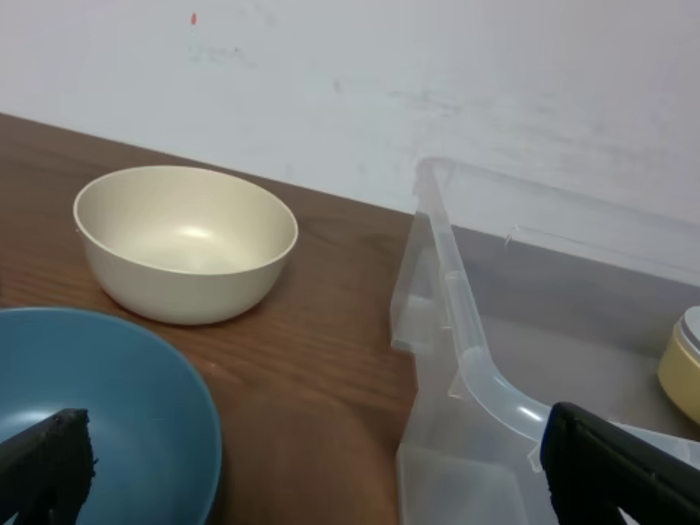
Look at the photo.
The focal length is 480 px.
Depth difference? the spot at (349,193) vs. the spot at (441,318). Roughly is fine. 40 centimetres
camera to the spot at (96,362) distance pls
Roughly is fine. 25 centimetres
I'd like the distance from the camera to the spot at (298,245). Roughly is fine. 49 centimetres
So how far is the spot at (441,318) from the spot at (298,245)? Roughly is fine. 29 centimetres
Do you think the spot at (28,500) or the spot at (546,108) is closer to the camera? The spot at (28,500)
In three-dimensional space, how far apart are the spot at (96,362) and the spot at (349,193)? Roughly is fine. 43 centimetres
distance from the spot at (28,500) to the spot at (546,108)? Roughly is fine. 60 centimetres
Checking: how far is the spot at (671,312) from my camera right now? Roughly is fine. 45 centimetres
